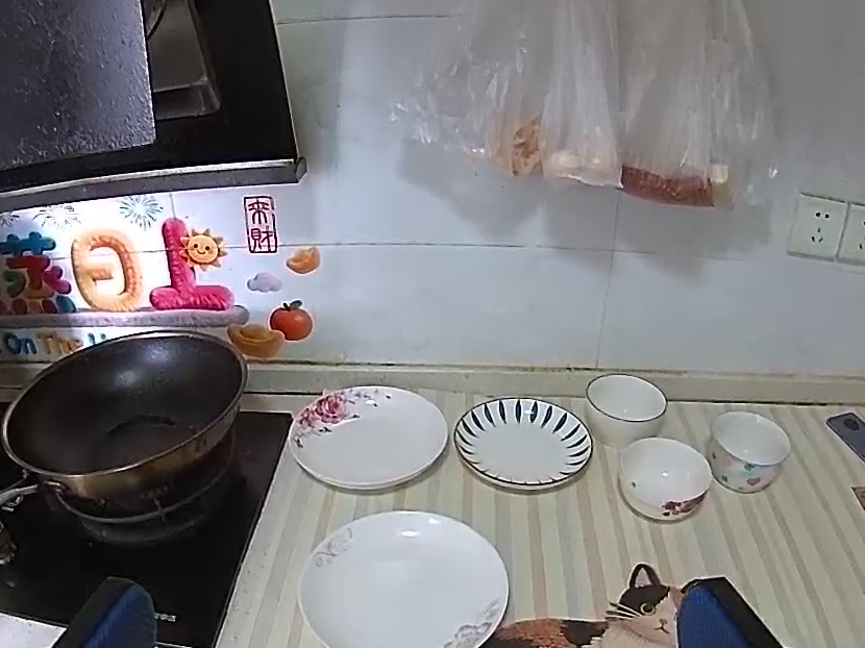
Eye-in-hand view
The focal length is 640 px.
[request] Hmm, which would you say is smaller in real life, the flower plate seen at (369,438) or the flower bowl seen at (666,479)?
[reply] The flower bowl.
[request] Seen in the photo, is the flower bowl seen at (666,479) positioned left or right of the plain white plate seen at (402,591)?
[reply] Right.
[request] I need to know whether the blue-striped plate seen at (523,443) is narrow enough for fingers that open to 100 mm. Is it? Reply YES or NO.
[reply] NO.
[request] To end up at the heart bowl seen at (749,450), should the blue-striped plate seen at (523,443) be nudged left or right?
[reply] Right.
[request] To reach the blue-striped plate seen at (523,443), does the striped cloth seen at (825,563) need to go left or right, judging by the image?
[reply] Left.
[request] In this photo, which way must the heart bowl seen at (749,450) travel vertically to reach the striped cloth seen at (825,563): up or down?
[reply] Down.
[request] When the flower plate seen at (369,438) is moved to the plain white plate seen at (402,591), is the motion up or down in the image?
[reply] Down.
